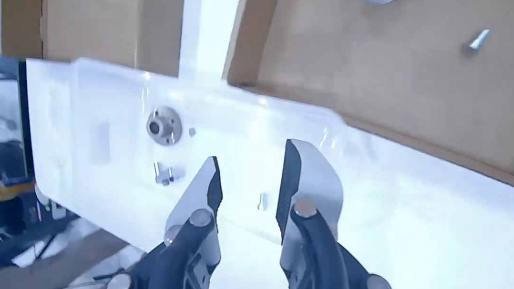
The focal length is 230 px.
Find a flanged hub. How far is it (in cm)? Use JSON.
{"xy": [164, 127], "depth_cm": 31.7}
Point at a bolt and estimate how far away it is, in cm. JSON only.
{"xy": [477, 38], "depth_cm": 19.1}
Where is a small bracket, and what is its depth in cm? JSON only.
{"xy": [169, 173], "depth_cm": 34.0}
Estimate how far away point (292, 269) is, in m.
0.088
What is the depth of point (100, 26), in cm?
35.0
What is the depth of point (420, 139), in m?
0.225
